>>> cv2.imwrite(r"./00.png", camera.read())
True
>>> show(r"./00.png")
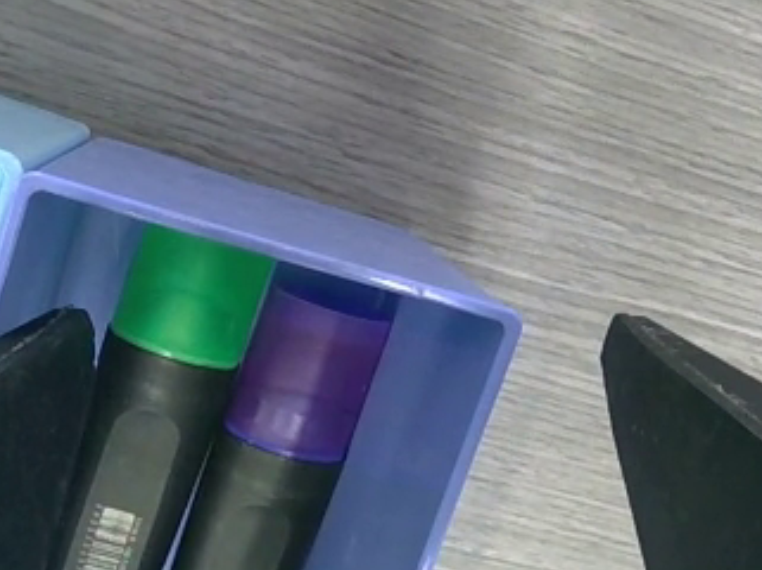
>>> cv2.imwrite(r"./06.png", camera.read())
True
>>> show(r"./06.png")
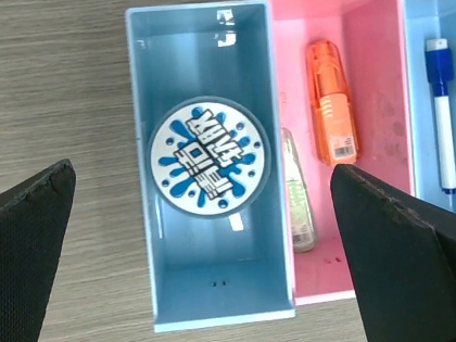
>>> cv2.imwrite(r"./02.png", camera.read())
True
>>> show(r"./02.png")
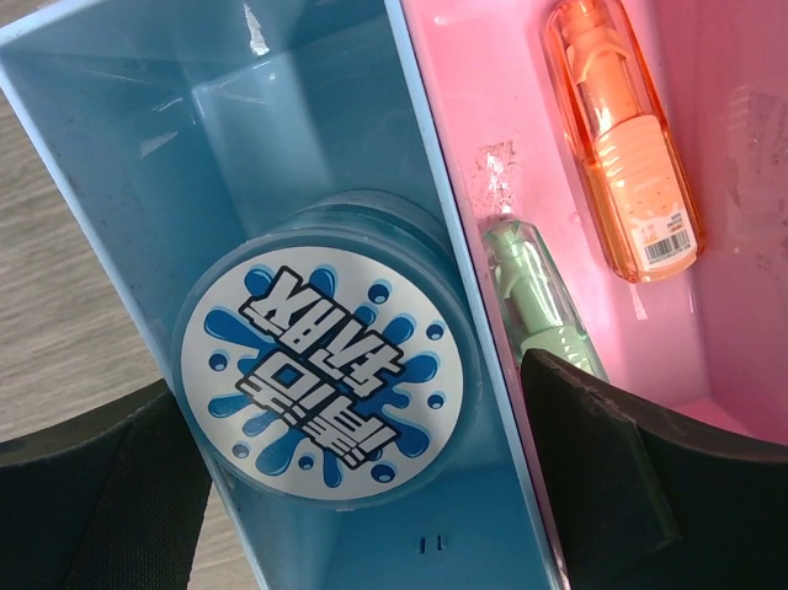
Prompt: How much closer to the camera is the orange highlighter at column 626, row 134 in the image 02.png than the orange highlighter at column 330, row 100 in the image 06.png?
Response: 5.8 inches

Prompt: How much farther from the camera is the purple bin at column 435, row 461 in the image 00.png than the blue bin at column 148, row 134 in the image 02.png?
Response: 0.8 inches

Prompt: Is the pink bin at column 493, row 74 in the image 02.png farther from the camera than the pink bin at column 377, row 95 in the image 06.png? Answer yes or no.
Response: no

